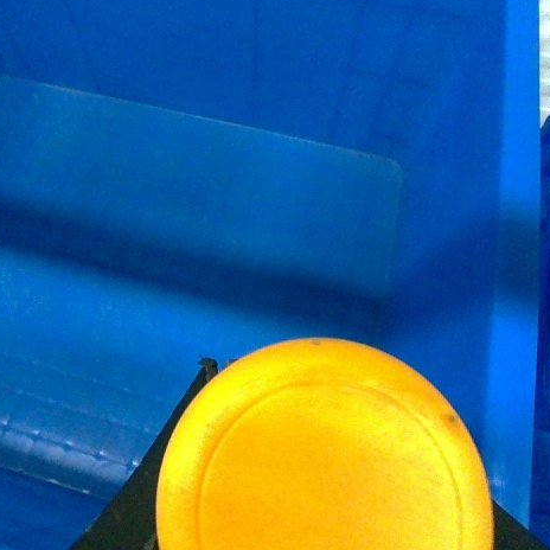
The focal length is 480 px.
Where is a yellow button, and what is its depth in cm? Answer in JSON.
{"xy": [325, 448], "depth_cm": 6.1}
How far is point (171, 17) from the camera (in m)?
0.32
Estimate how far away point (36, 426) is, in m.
0.30
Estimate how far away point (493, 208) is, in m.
0.19
